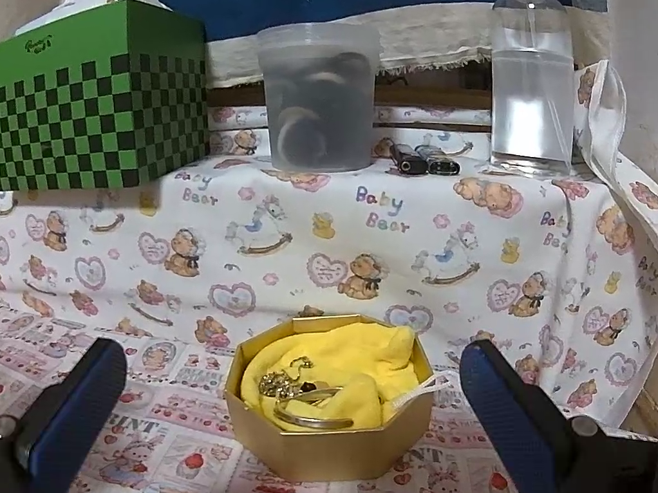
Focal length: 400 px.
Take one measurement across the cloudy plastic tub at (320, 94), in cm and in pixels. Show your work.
True size ≈ 7.9 cm
Edges: (265, 98), (374, 96)
Size in the image = √((374 − 265)² + (98 − 96)²) = 109 px
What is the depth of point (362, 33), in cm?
24.7
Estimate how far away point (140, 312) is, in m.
0.316
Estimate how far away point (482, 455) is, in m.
0.184
